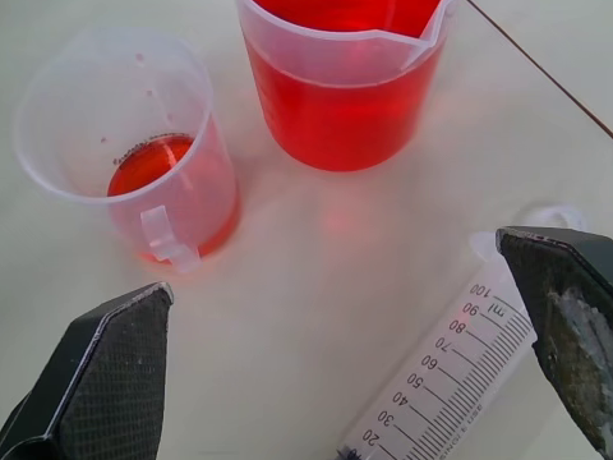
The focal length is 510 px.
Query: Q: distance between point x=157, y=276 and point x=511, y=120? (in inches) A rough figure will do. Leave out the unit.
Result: 8
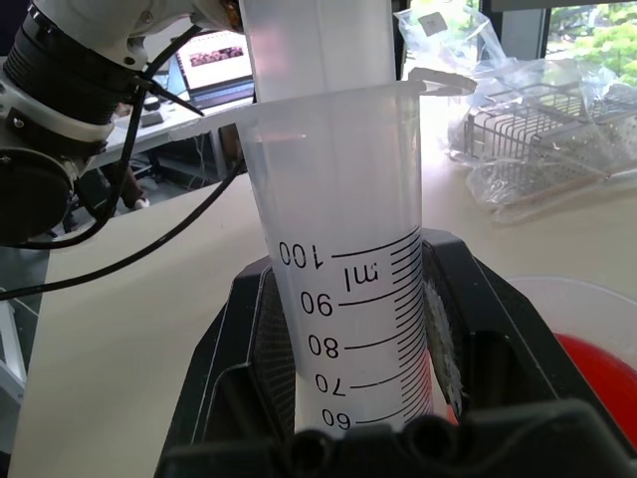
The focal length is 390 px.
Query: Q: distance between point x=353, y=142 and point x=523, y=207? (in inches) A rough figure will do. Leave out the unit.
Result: 17
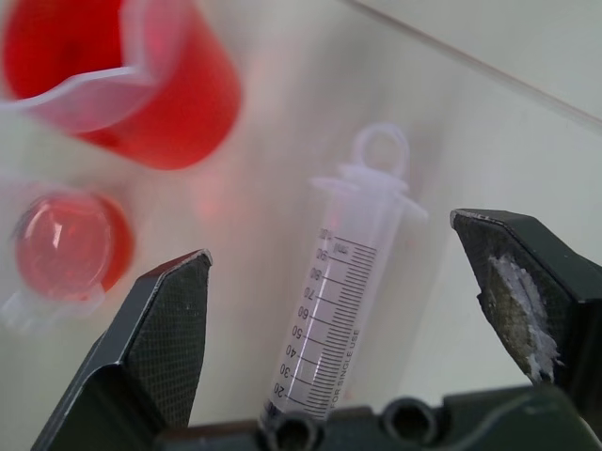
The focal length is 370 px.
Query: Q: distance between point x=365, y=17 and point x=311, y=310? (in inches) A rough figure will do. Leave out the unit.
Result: 6
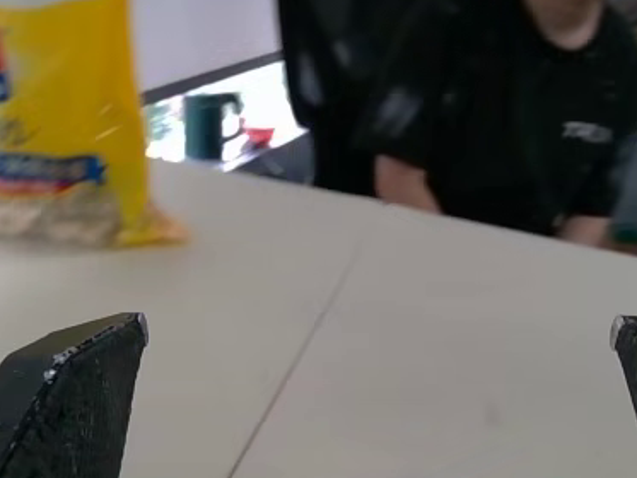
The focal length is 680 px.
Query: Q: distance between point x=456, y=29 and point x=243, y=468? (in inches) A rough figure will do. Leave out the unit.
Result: 28
